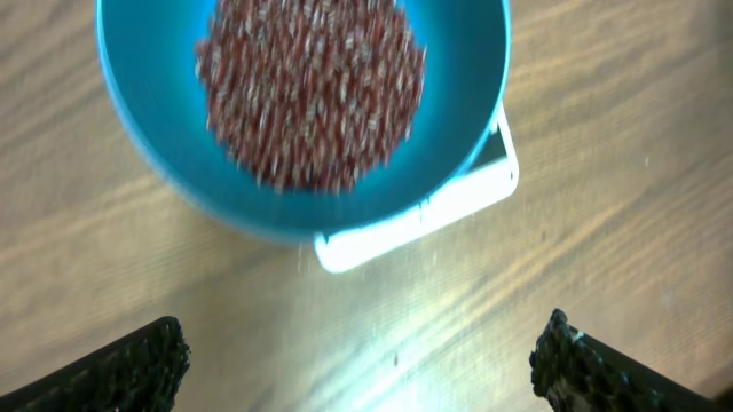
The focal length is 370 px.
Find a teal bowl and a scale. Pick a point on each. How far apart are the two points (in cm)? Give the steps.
Teal bowl: pixel (149, 30), depth ≈ 16.6 cm
Scale: pixel (485, 184), depth ≈ 26.0 cm
Gap in the image plane ≈ 19.1 cm
Depth gap = 26.0 − 16.6 = 9.4 cm
Distance = √(gap in the image plane² + depth gap²) = √(19.1² + 9.4²) = 21.3 cm
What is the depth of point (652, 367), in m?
0.316
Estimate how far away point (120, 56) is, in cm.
14.6
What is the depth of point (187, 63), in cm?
19.0
